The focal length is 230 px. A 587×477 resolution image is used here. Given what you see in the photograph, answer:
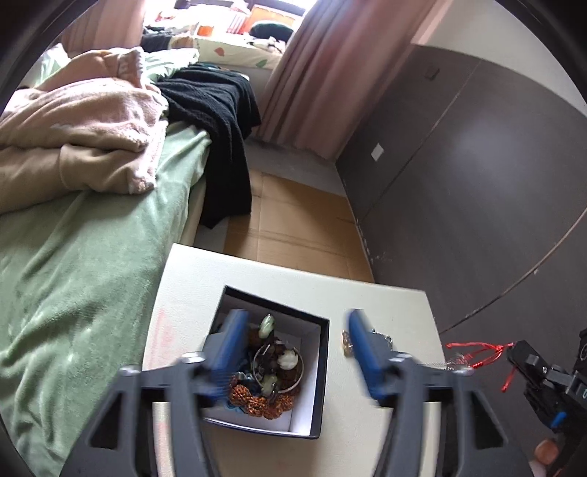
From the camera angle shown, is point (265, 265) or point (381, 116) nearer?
point (265, 265)

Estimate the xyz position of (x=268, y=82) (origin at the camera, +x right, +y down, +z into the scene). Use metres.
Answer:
(-0.157, -1.002, 1.028)

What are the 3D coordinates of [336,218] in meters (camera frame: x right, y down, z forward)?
(0.227, -0.201, 1.209)

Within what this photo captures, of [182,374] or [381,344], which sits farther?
[381,344]

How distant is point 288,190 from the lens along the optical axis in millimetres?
1189

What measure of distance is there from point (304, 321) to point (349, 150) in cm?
152.4

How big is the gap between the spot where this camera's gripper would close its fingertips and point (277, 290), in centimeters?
14.3

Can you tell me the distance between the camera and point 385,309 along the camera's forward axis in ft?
1.055

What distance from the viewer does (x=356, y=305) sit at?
306mm

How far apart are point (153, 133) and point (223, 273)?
1.004 ft

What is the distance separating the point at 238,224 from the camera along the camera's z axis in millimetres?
911

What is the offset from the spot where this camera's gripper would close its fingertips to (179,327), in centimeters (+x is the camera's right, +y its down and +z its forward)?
(-11.5, 3.7, 6.5)

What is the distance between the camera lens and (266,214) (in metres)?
1.008

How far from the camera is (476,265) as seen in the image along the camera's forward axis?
0.548 m

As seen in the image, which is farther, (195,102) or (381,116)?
(381,116)

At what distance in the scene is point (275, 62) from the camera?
3.335 ft

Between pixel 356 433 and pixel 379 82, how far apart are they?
1.629 metres

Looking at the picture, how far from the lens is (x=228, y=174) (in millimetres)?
639

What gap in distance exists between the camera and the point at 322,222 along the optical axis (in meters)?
1.128

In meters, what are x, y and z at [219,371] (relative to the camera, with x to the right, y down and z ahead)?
(-0.027, 0.041, 0.069)

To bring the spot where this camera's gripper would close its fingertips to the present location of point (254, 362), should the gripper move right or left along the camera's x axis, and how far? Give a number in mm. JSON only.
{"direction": "left", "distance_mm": 36}

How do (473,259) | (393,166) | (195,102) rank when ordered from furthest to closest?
(393,166), (473,259), (195,102)

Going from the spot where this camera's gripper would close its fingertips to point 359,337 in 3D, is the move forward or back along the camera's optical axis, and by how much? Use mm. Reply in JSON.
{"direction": "back", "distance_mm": 36}

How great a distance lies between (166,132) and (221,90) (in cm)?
41.1

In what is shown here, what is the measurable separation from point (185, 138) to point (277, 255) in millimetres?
585

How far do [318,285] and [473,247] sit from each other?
24.17 inches

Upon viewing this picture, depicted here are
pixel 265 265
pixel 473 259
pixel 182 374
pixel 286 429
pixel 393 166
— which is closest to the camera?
pixel 182 374
